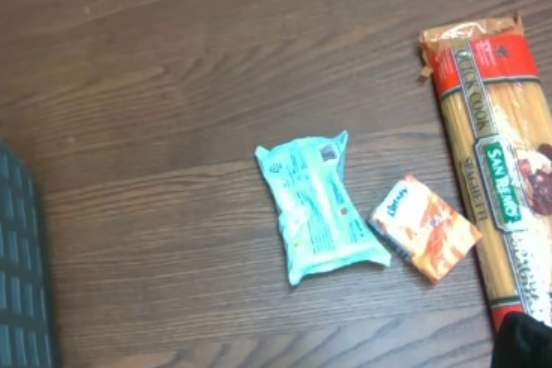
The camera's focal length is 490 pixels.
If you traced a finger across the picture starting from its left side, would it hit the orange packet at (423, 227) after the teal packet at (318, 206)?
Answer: Yes
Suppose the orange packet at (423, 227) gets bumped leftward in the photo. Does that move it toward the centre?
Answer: Yes
